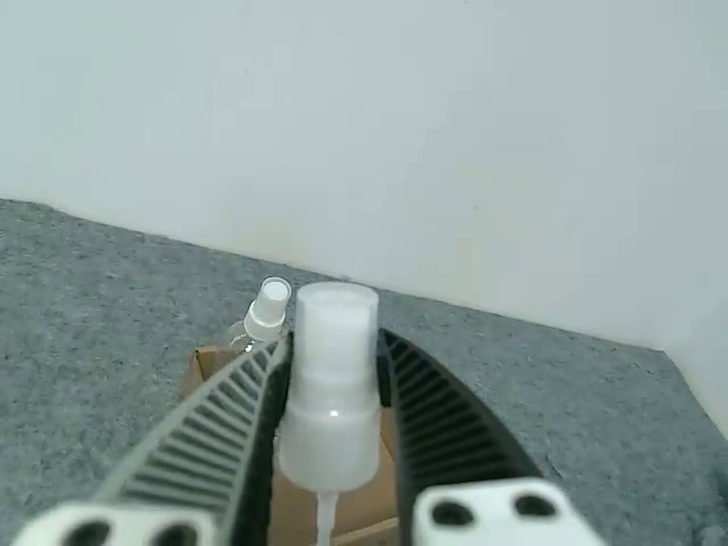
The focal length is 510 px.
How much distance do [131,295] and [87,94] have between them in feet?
0.69

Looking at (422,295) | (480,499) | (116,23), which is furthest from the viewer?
(422,295)

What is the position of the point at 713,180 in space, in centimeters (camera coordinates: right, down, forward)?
(44.7, -12.3, 65.4)

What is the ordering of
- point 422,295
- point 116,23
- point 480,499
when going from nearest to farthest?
point 480,499 → point 116,23 → point 422,295

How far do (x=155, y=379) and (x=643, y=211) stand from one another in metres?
0.62

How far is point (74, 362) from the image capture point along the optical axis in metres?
0.44

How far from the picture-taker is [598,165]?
62.7 centimetres

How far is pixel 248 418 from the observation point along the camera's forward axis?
0.10 metres

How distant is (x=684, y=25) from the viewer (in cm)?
52.0

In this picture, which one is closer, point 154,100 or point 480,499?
point 480,499

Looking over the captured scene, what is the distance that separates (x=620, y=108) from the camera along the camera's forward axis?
578mm

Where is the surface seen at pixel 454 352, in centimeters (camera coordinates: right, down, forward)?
(11.6, 9.5, 64.6)

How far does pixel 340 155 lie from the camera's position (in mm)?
598

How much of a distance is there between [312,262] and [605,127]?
0.39 m

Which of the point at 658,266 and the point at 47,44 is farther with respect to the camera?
the point at 658,266

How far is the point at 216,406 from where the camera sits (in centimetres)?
10.1

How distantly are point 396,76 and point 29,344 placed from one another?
1.408 ft

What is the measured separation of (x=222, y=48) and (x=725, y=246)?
2.352 feet

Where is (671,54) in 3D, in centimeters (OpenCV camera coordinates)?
(32.4, -23.4, 53.9)

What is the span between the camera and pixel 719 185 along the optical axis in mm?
662

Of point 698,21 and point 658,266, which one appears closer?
point 698,21

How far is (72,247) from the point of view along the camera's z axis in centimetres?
54.3

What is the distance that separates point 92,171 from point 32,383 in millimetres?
270
